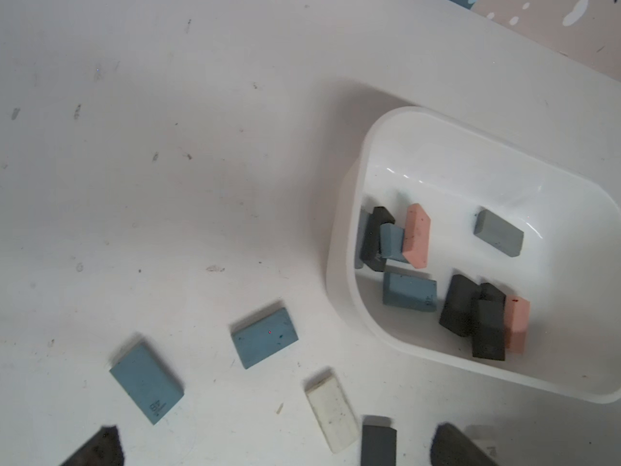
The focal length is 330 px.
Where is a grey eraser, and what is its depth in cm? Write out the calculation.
Position in the image: (497, 232)
Endpoints: (475, 219), (521, 247)
Size in the image = √((521 − 475)² + (247 − 219)²) = 54 px
Real size ≈ 5.2 cm
Depth = focal length × real size / size in the image = 330 × 5.2 / 54 = 31.8 cm
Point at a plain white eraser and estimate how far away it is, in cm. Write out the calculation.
Position in the image: (331, 413)
Endpoints: (315, 418), (349, 403)
Size in the image = √((349 − 315)² + (418 − 403)²) = 37 px
Real size ≈ 2.7 cm
Depth = focal length × real size / size in the image = 330 × 2.7 / 37 = 24.1 cm
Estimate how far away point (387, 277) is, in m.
0.265
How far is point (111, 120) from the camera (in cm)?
24.8
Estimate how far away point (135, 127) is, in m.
0.251
